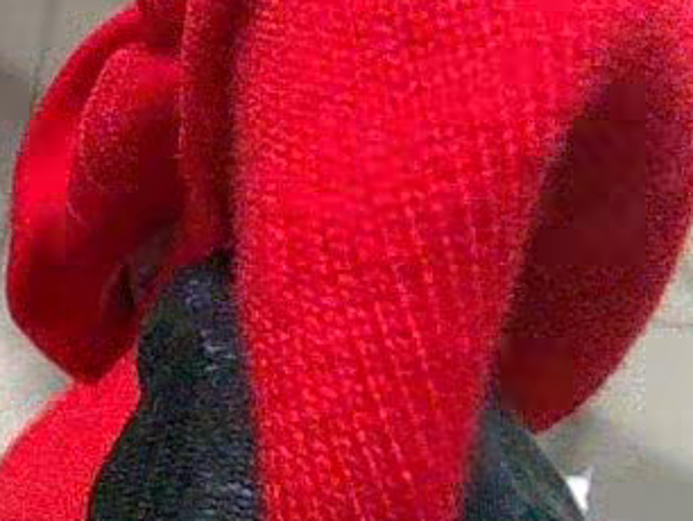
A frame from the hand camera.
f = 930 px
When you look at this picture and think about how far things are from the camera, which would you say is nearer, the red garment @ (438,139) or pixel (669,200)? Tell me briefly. The red garment @ (438,139) is the nearer one.
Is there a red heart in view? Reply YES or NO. NO
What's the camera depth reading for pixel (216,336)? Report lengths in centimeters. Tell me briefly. It's roughly 6.7 cm from the lens.
